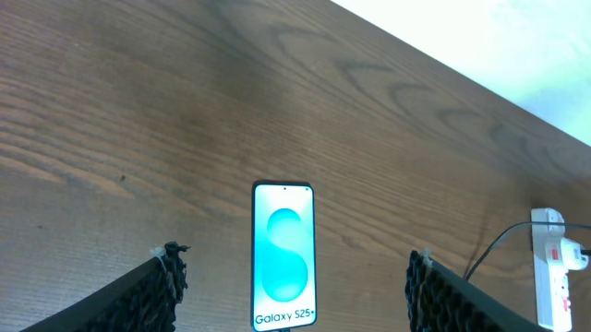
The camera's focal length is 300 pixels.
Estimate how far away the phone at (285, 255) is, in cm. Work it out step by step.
Physical size ≈ 7.4 cm
Endpoints: (252, 255), (315, 255)
Size in pixels = 315 − 252 = 63 px
Depth = focal length × physical size / size in pixels = 300 × 7.4 / 63 = 35.2 cm
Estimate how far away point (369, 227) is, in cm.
39.9
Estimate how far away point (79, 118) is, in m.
0.28
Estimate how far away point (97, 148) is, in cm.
28.5
